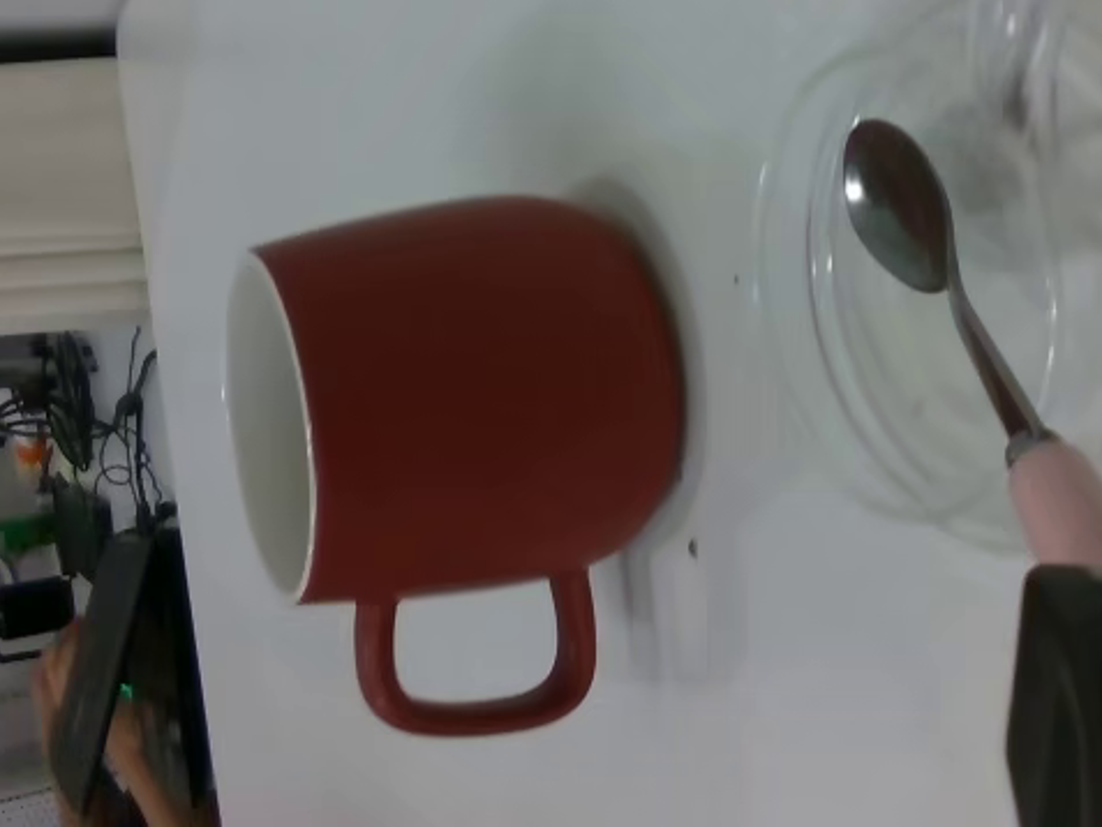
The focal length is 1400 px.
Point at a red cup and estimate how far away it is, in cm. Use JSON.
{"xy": [456, 386], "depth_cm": 28.9}
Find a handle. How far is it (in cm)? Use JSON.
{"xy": [557, 694], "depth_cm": 33.4}
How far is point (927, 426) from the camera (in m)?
0.25
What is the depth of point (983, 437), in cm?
23.9
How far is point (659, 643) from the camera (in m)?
0.35
